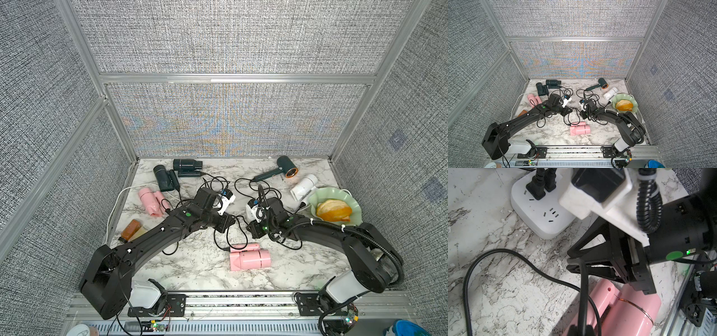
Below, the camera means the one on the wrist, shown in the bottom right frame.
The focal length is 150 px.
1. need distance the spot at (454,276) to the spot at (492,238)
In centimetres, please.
~6.2 centimetres
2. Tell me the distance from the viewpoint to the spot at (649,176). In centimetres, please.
~9.3 centimetres
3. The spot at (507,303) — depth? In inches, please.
~8.0 inches
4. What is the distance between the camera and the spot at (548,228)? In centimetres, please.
~22.2 centimetres
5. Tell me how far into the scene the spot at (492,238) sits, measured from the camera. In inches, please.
~8.3 inches
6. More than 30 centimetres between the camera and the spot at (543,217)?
no
